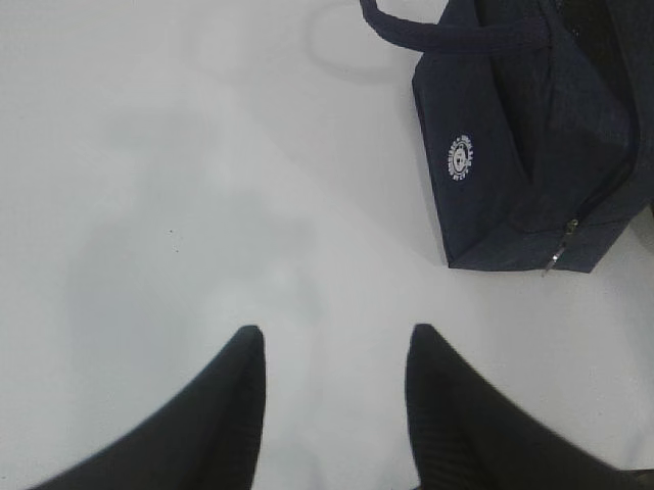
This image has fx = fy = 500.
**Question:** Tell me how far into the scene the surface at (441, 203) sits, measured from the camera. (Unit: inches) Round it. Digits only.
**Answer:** 17

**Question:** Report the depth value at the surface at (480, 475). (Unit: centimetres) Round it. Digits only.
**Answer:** 7

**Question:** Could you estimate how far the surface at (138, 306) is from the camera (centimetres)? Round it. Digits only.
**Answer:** 40

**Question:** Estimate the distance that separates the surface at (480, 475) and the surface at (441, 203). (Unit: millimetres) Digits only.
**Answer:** 376

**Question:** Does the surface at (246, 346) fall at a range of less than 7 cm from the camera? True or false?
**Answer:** false

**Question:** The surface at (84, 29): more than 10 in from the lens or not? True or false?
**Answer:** true

